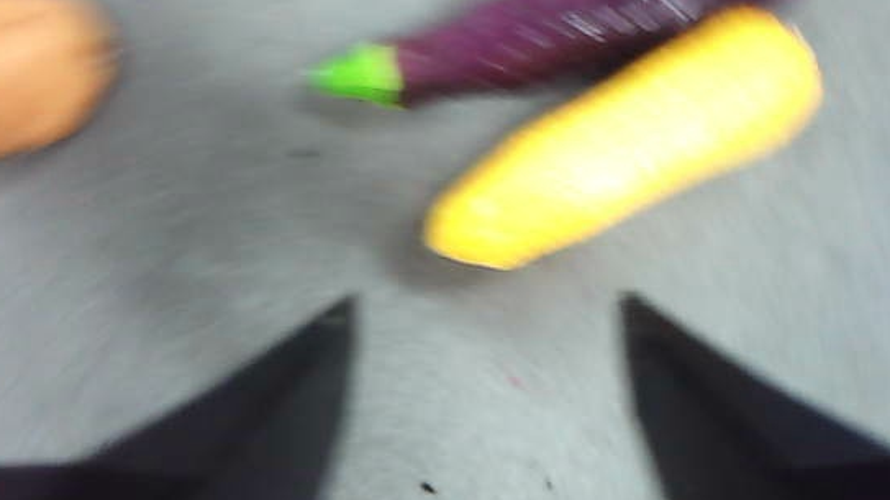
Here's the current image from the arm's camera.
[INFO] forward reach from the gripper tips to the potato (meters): 0.125
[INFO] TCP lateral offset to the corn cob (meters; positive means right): +0.046
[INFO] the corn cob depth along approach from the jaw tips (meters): 0.110
